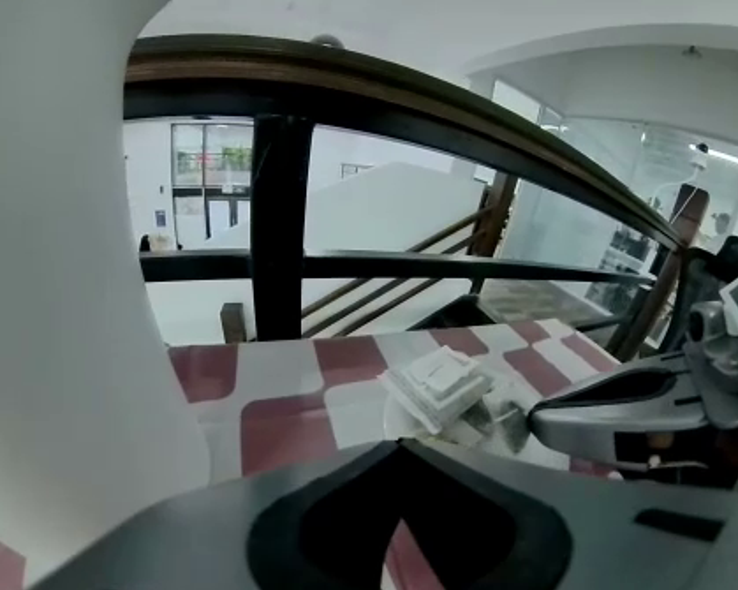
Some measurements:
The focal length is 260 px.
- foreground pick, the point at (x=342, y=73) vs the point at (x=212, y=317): The point at (x=342, y=73)
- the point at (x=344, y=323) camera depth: 210 cm
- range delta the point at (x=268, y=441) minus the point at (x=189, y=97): -3 cm
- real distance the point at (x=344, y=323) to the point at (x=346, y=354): 186 cm
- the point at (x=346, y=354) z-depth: 26 cm
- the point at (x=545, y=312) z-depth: 238 cm
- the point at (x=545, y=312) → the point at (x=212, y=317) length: 299 cm
